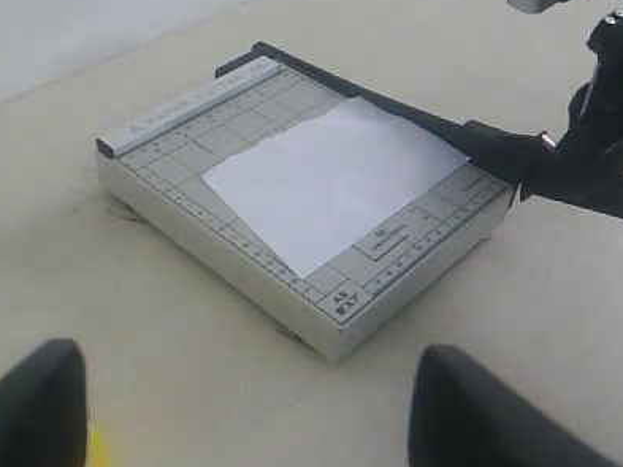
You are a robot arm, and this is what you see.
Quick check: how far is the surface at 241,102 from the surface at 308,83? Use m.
0.058
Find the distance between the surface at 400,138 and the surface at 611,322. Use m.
0.181
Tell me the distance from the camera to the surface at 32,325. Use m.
0.455
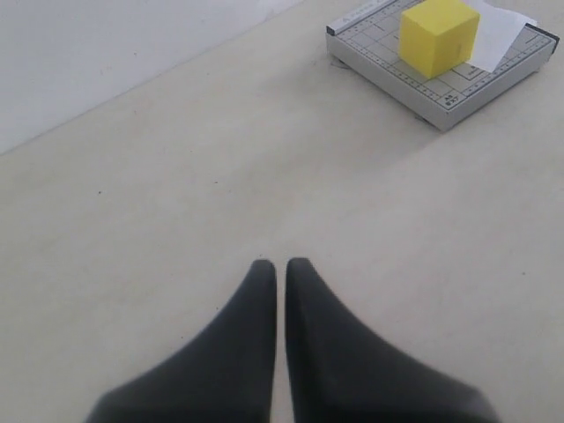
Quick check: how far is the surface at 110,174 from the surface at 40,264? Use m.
0.136
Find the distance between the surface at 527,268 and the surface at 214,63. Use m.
0.498
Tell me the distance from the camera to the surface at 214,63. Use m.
0.659
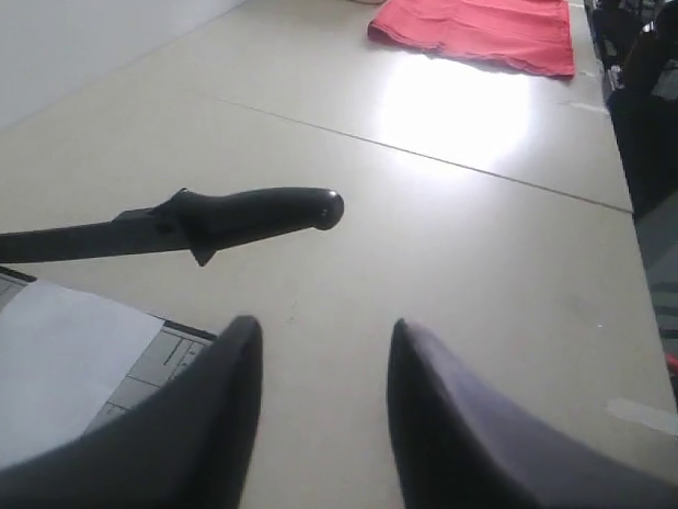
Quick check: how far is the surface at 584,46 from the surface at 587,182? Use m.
0.488
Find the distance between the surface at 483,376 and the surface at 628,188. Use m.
0.649
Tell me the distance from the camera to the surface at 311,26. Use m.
0.932
